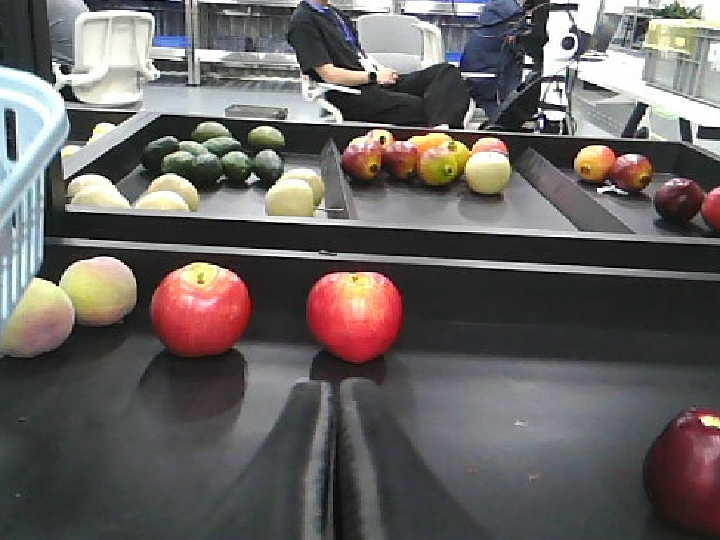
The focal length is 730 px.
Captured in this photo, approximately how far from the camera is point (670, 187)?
4.103ft

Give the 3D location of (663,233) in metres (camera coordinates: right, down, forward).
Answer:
(0.494, -0.061, 1.218)

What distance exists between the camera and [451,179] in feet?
4.620

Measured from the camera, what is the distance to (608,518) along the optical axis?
553 millimetres

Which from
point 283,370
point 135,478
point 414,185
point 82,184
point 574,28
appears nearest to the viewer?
point 135,478

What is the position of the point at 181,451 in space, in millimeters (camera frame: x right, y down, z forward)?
(-145, 147, 593)

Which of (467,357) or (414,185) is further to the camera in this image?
(414,185)

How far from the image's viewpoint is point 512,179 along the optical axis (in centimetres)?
151.4

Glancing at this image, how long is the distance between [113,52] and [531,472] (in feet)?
10.740

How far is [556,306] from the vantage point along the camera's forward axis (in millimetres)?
854

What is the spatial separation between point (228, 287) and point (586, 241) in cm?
47.8

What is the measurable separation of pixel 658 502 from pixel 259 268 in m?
0.468

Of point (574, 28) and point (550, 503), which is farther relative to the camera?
point (574, 28)

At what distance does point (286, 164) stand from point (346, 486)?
4.763 feet

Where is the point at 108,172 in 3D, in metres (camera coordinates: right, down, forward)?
(-0.433, -0.168, 1.245)

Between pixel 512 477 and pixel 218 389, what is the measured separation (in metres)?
0.276

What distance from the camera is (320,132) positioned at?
1.603 m

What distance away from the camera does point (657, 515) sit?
0.560 meters

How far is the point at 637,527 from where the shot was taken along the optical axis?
1.793 ft

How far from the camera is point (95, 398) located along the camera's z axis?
0.656 meters

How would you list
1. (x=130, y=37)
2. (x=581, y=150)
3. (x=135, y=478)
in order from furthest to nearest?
(x=130, y=37)
(x=581, y=150)
(x=135, y=478)

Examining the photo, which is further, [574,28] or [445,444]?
[574,28]

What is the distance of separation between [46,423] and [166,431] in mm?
101
